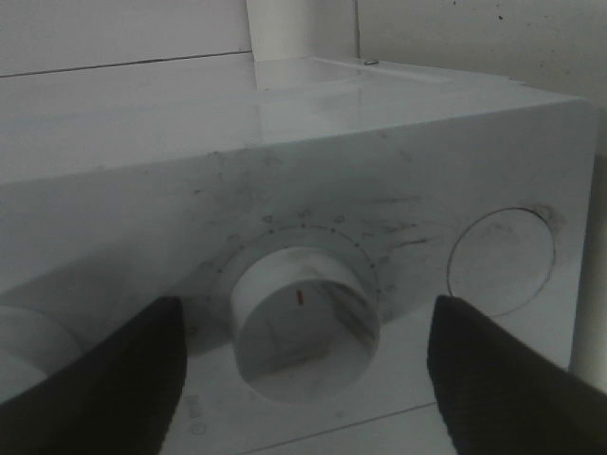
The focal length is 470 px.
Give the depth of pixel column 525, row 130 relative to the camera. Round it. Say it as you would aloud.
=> thirteen centimetres
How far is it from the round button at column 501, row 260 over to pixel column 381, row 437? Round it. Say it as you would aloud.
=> seven centimetres
